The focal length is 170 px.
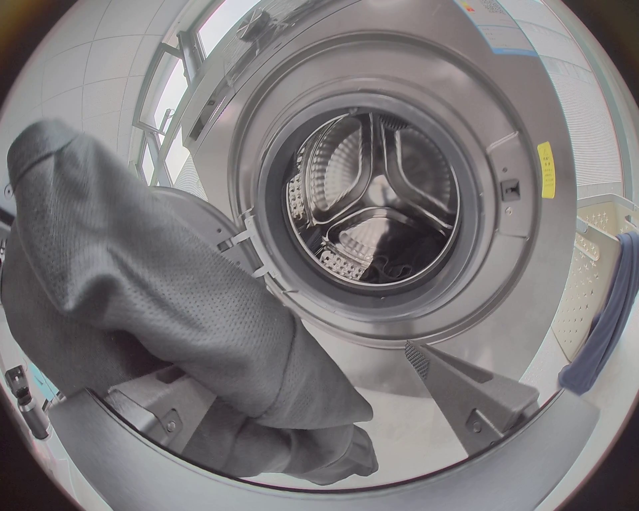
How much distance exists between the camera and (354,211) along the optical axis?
0.500 m

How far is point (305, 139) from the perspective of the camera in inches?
8.79

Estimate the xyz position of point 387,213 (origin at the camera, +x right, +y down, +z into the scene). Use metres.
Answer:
(0.184, -0.115, 0.451)

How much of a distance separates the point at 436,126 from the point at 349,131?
368 millimetres

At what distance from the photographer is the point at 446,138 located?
12.1 centimetres

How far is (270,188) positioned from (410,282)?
0.281 m

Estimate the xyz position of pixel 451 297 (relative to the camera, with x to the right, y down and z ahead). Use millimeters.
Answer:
(171, 56, 191)

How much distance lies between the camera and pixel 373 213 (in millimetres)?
473

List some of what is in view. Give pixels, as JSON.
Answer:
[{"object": "cloth", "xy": [153, 279]}, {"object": "drum", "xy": [393, 258]}]

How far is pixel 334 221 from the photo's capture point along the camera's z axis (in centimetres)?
55.8

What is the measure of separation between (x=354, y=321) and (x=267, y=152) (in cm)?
30.8

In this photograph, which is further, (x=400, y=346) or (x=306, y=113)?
(x=400, y=346)

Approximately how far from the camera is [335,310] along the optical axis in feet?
0.987

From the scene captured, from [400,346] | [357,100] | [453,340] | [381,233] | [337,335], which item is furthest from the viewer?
[381,233]

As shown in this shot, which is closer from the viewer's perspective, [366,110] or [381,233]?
[366,110]

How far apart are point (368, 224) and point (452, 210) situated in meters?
0.240

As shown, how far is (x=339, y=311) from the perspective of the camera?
29.8 centimetres

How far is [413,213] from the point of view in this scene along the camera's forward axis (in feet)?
1.383
